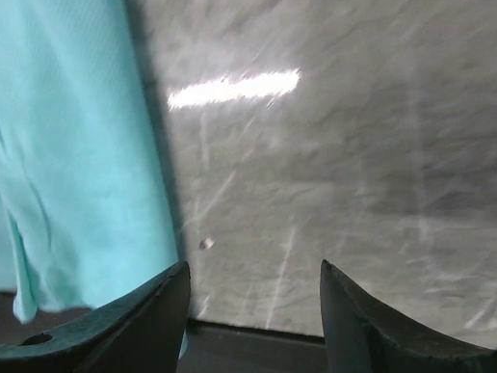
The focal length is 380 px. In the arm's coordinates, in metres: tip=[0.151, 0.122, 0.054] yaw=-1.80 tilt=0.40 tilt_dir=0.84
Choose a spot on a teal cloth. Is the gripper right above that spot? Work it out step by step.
Teal cloth: at (61, 214)
Spot straight below the gripper: (289, 206)
Gap right in the picture ≈ -0.141 m
Gap up in the picture ≈ -0.032 m
Picture right, in the arm's axes = (cos(yaw), sin(yaw)) = (cos(-1.80), sin(-1.80)) = (-0.227, -0.974)
Picture up, in the arm's axes = (-sin(yaw), cos(yaw)) = (0.974, -0.227)
Move = gap right · picture right + gap up · picture up = -0.141 · (-0.227, -0.974) + (-0.032) · (0.974, -0.227) = (0.001, 0.145) m
Target = tip + move = (0.151, 0.122) + (0.001, 0.145) = (0.152, 0.267) m
Length of the move = √(0.001² + 0.145²) = 0.145 m
Lined up (within 0.02 m)? 0.145 ≥ 0.02, so no
